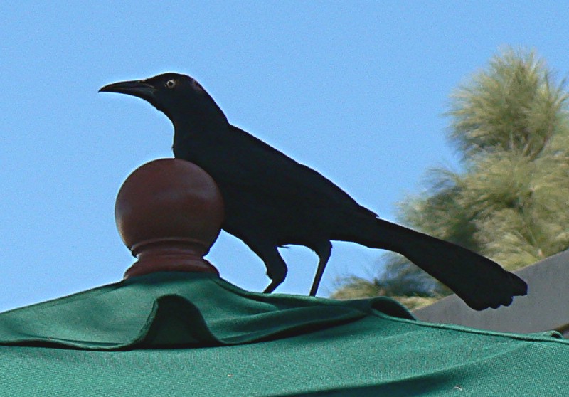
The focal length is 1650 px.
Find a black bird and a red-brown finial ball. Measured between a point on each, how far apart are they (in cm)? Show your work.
Black bird: at (302, 198), depth ≈ 151.4 cm
Red-brown finial ball: at (168, 217), depth ≈ 130.7 cm
Difference across the image ≈ 10.9 cm
Depth difference = 151.4 − 130.7 = 20.7 cm
Total distance = √(difference across the image² + depth difference²) = √(10.9² + 20.7²) = 23.4 cm
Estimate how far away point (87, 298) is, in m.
1.25
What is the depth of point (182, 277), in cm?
128.7
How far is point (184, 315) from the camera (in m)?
1.16
